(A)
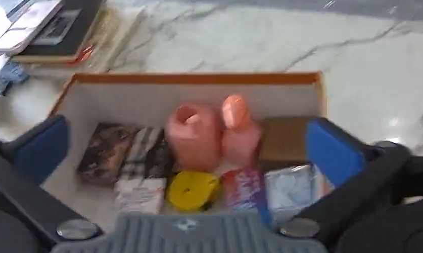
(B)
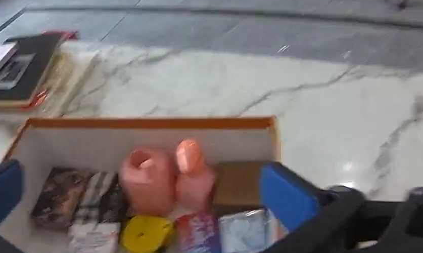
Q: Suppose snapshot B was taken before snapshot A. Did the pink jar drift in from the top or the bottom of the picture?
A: the bottom
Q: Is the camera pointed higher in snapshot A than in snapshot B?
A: no
